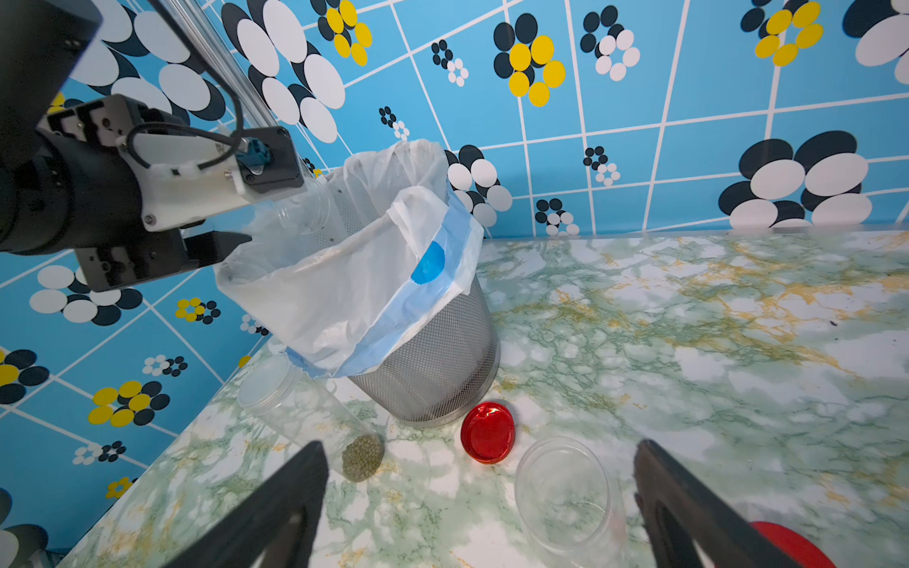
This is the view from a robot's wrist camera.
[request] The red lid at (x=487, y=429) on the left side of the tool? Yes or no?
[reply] No.
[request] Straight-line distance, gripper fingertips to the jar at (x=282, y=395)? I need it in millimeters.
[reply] The gap from the gripper tips to the jar at (x=282, y=395) is around 277 millimeters.
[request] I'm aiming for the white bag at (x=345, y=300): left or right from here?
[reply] The white bag at (x=345, y=300) lies to the gripper's left.
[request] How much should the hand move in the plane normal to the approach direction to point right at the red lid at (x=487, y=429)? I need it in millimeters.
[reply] Aligning the claw with the red lid at (x=487, y=429) in the gripper's frame takes 17 millimeters right and 233 millimeters down.
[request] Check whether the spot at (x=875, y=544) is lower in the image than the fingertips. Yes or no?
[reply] Yes.
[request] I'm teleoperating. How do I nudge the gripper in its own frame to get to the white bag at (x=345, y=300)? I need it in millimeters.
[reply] In the end effector's own frame, reaching the white bag at (x=345, y=300) takes a move of 101 millimeters left, 38 millimeters down and 151 millimeters forward.
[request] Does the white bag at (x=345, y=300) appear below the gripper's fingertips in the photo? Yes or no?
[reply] No.
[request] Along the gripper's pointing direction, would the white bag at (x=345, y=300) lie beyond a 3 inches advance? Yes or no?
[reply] Yes.
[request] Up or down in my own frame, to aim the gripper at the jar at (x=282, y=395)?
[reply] To aim directly at the jar at (x=282, y=395), the end effector must shift, in its own frame, down.
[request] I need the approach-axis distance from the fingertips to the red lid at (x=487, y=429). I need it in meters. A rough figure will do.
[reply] In the gripper's forward direction, the gap from the tips to the red lid at (x=487, y=429) measures 0.20 meters.
